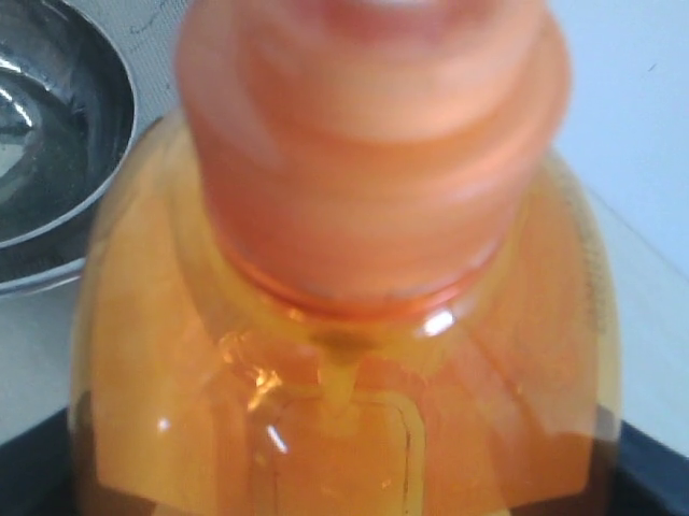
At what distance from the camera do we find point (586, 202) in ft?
1.433

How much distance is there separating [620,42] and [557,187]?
0.375 feet

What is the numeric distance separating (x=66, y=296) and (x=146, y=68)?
0.385 ft

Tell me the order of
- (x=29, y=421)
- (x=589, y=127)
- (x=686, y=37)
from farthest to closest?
(x=589, y=127) → (x=686, y=37) → (x=29, y=421)

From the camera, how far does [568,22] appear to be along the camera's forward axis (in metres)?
0.372

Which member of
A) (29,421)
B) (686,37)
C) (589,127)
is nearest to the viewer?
(29,421)

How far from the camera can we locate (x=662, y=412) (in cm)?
36.6

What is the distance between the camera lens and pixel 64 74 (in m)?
0.252

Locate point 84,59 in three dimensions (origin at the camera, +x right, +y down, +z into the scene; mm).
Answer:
(-119, -80, 247)

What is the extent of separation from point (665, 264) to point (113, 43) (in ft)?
1.423

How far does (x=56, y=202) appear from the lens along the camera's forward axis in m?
0.239

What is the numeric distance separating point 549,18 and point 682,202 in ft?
0.560

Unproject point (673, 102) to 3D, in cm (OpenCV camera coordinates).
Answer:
(22.5, -8.8, 36.4)

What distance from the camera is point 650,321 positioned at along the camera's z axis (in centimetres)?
40.3

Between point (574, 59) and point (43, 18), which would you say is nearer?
point (43, 18)

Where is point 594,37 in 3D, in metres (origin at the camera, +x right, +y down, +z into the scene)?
(0.173, -0.134, 0.368)

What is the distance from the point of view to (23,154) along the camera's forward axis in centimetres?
24.4

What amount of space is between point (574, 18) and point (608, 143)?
100 mm

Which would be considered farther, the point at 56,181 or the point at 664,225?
the point at 664,225

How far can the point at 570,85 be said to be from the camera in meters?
0.396

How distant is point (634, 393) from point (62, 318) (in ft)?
1.160

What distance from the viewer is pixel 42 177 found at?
0.242 m
